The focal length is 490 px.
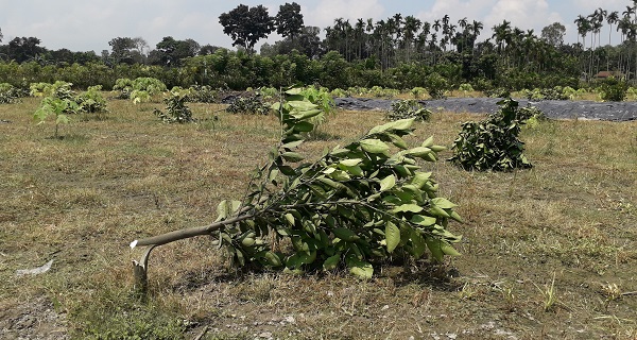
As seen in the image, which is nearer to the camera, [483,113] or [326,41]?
[483,113]

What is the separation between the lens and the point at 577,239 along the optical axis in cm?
377

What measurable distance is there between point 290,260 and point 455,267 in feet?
3.64

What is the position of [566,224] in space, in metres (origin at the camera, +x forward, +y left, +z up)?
(4.11, -2.10, -0.46)

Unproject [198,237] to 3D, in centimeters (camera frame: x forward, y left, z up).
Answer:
(377, 94, -52)

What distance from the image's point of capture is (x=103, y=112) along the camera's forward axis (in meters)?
13.0

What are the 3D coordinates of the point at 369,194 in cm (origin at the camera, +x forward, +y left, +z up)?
(297, -32, -15)

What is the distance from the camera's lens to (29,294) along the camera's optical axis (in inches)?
107

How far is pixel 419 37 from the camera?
6850 centimetres

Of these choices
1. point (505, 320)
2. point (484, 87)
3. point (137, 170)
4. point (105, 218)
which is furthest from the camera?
point (484, 87)

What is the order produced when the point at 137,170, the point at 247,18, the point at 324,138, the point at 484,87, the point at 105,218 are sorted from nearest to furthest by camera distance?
the point at 105,218 < the point at 137,170 < the point at 324,138 < the point at 484,87 < the point at 247,18

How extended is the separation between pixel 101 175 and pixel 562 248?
5.07 m

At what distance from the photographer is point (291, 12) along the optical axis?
79.8m

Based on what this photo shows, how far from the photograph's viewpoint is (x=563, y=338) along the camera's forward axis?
235 centimetres

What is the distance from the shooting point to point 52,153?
711 cm

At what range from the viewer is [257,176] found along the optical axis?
3098mm

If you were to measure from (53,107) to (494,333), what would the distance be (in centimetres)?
898

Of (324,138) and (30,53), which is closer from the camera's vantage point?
(324,138)

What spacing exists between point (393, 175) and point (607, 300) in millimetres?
1391

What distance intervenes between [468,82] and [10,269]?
37.9 m

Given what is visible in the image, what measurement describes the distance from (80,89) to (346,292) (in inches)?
1001

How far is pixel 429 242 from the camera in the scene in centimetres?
268
